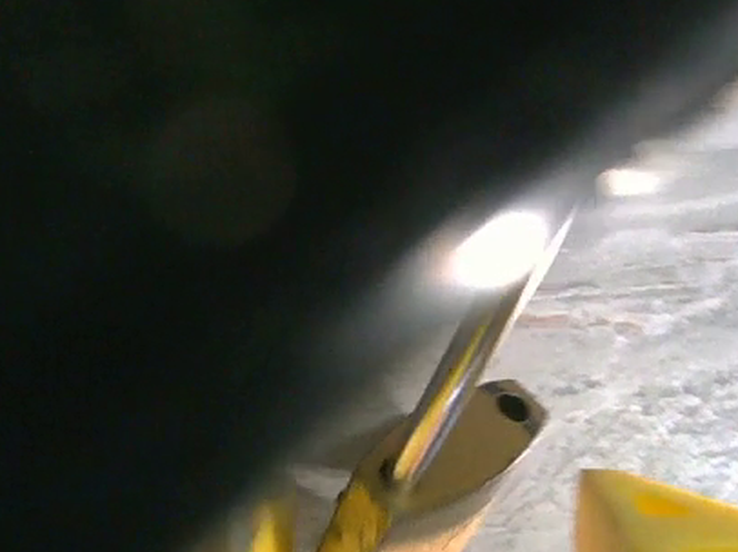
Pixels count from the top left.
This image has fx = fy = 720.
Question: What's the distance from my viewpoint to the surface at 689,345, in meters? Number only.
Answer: 0.122

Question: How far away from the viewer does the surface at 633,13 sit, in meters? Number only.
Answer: 0.102

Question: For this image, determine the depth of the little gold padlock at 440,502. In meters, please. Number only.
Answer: 0.091

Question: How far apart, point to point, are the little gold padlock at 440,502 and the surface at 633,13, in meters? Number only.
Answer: 0.075

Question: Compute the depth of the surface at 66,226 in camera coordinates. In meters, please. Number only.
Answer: 0.089

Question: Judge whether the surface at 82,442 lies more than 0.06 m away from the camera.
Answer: yes

